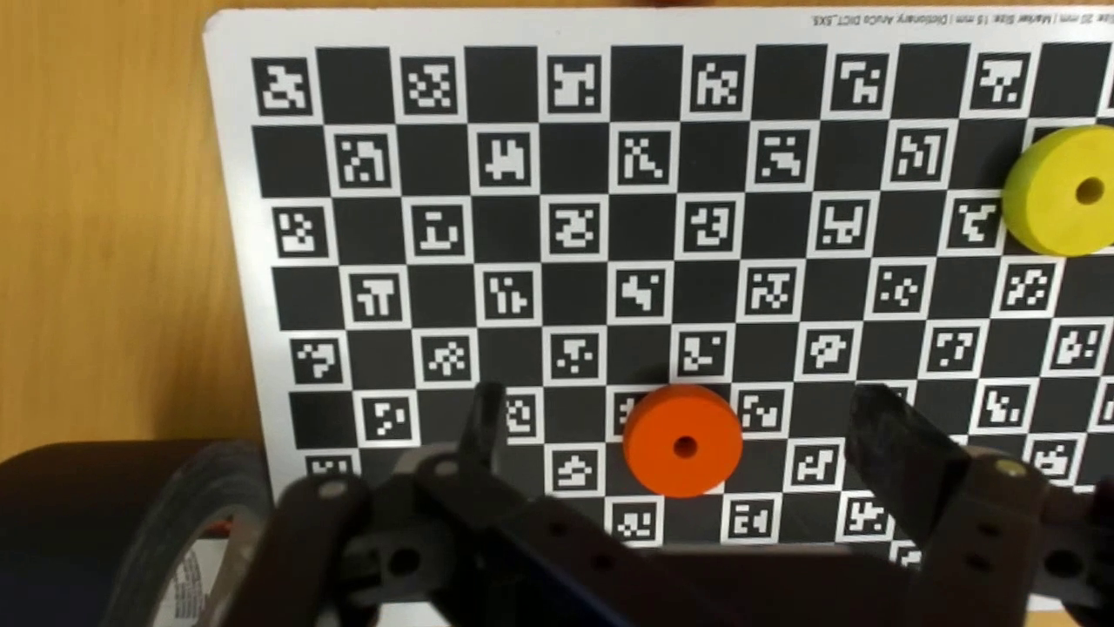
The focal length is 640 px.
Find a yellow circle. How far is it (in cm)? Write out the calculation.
Pixel: (1067, 192)
Edges: (1057, 131), (1057, 255)
Apparent size = 255 − 131 = 124 px
Real size ≈ 3.4 cm
Depth = focal length × real size / apparent size = 640 × 3.4 / 124 = 17.5 cm
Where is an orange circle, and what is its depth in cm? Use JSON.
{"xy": [682, 441], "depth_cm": 20.2}
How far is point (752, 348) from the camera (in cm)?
19.8
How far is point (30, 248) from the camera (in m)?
0.191
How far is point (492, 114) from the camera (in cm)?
17.7
